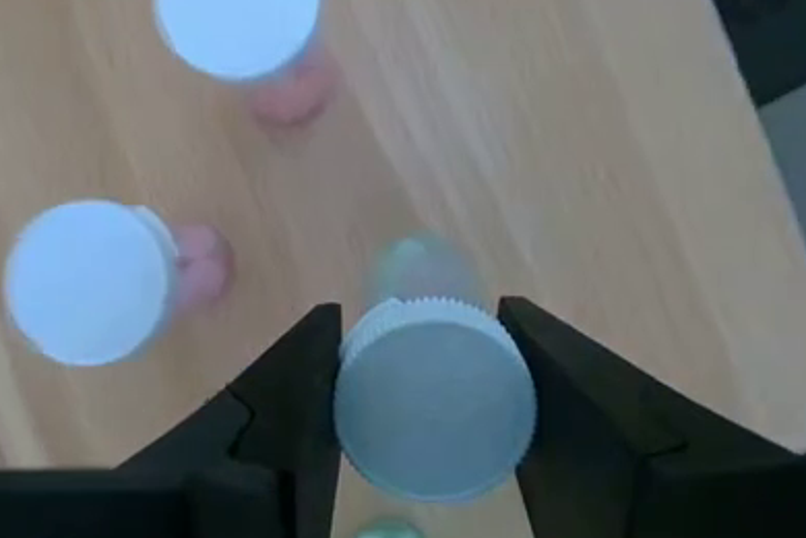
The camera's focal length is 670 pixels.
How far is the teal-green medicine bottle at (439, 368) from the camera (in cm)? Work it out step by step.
Actual size: about 2.5 cm
Opposite edges: (335, 426), (505, 333)
Size in the image = sqrt((505 - 335)^2 + (426 - 333)^2) = 194 px
Distance = focal length * actual size / size in the image = 670 * 2.5 / 194 = 8.6 cm
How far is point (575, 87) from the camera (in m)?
0.163
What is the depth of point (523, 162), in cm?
16.3
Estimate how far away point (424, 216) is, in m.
0.163
